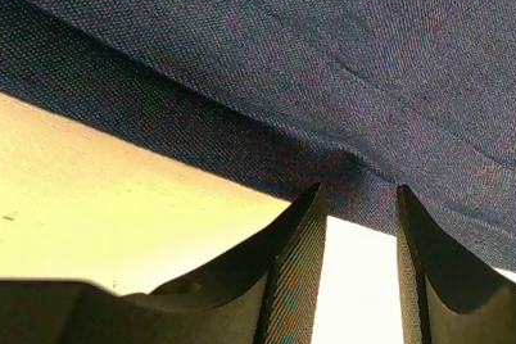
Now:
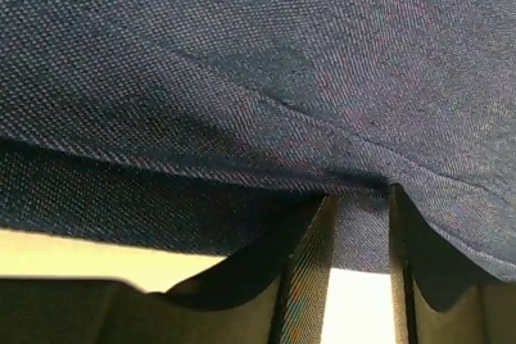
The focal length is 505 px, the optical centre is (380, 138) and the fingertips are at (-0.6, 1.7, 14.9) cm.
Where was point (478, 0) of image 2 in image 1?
out of view
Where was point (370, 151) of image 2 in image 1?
[422, 124]
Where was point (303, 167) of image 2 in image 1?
[361, 131]
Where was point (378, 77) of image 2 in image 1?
[430, 55]
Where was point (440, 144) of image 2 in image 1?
[487, 125]
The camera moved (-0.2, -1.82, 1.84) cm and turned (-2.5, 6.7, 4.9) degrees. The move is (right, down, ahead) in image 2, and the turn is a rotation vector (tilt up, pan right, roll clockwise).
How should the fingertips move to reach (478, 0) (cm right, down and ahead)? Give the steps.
In image 1: out of view, so can't triangulate
Estimated depth: about 13.4 cm
Right of the camera = (x - centre x) * depth / focal length = (478 - 380) * 13.4 / 505 = 2.6 cm
Down from the camera = (y - centre y) * depth / focal length = (0 - 138) * 13.4 / 505 = -3.7 cm
Offset = (right, down, depth) - fingertips = (2.6, -3.7, 13.4) - (-0.6, 1.7, 14.9) = (3.2, -5.4, -1.5) cm
Between the fingers? no
